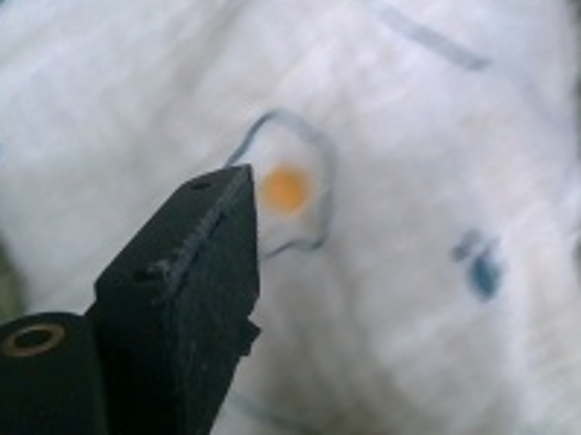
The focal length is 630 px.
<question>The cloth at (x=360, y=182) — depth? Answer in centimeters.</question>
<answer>13 centimeters.</answer>
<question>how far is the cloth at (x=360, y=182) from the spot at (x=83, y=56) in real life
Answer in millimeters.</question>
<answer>61 millimeters.</answer>
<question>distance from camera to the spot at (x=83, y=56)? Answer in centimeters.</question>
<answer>13 centimeters.</answer>
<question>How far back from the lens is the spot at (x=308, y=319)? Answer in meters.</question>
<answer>0.13 meters.</answer>
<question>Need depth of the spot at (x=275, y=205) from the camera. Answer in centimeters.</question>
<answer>13 centimeters.</answer>
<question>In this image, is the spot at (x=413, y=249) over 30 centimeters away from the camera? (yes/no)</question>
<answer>No.</answer>
